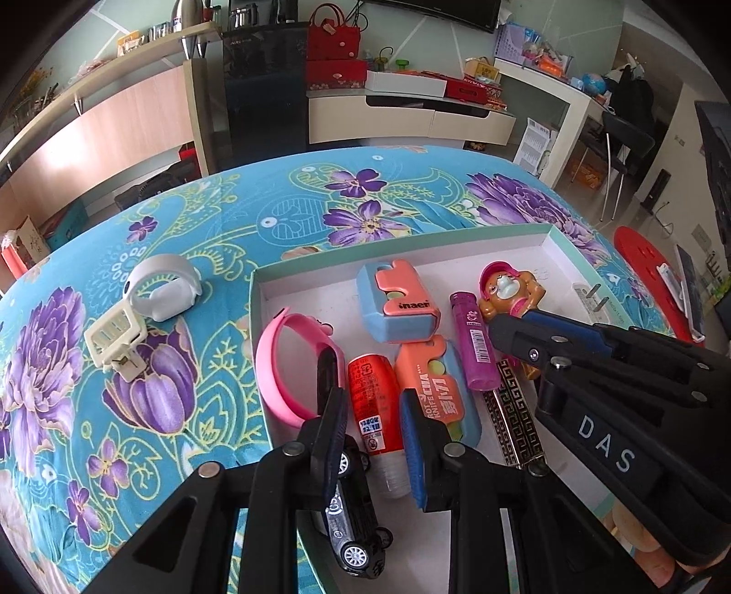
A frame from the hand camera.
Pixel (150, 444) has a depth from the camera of 0.12 metres.
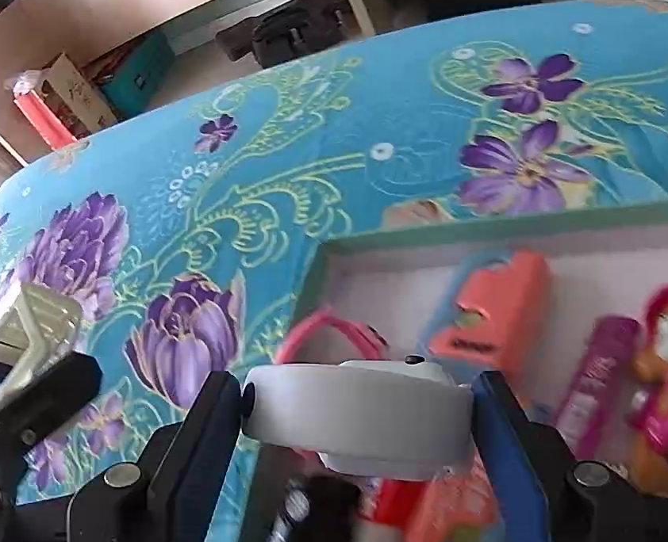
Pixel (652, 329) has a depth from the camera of 0.15 metres.
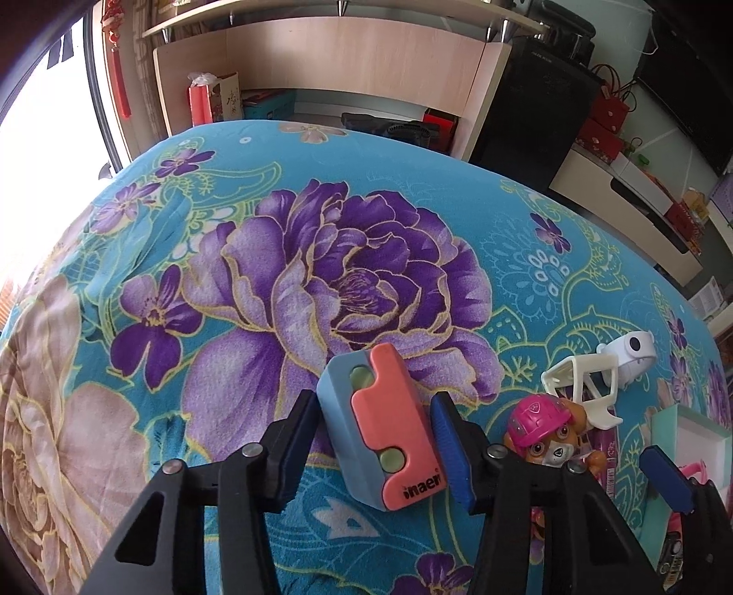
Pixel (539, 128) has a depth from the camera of 0.73 metres.
